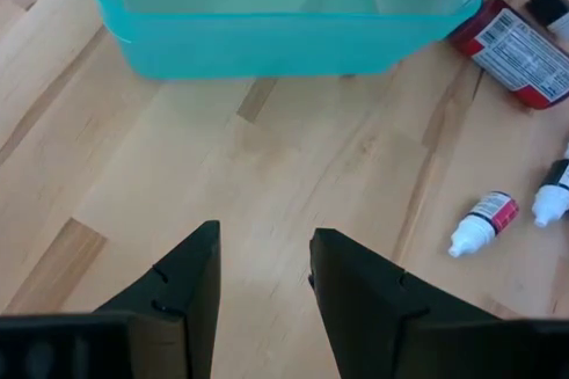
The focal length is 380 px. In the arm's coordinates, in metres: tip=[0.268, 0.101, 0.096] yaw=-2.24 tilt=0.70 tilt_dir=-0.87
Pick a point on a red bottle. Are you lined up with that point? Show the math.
Red bottle: pixel (496, 38)
Spot straight below the gripper: (226, 269)
Offset right in the image ≈ 0.165 m
Offset up in the image ≈ 0.139 m
Image right, in the arm's axes = (cos(yaw), sin(yaw)) = (cos(-2.24), sin(-2.24)) = (-0.620, -0.784)
Image up, in the arm's axes = (-sin(yaw), cos(yaw)) = (0.784, -0.620)
Move = offset right * image right + offset up * image up = 0.165 * (-0.620, -0.784) + 0.139 * (0.784, -0.620) = (0.007, -0.216) m
New position = tip + move = (0.268, 0.101) + (0.007, -0.216) = (0.275, -0.115) m
Distance to move = sqrt(0.007^2 + (-0.216)^2) = 0.216 m
Lined up (within 0.02 m)? 0.216 >= 0.02, so no
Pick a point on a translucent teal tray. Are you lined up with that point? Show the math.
Translucent teal tray: pixel (208, 19)
Spot straight below the gripper: (226, 269)
Offset right in the image ≈ -0.018 m
Offset up in the image ≈ 0.099 m
Image right, in the arm's axes = (cos(yaw), sin(yaw)) = (cos(-2.24), sin(-2.24)) = (-0.620, -0.784)
Image up, in the arm's axes = (-sin(yaw), cos(yaw)) = (0.784, -0.620)
Move = offset right * image right + offset up * image up = -0.018 * (-0.620, -0.784) + 0.099 * (0.784, -0.620) = (0.089, -0.047) m
New position = tip + move = (0.268, 0.101) + (0.089, -0.047) = (0.357, 0.054) m
Distance to move = sqrt(0.089^2 + (-0.047)^2) = 0.101 m
Lined up (within 0.02 m)? 0.101 >= 0.02, so no
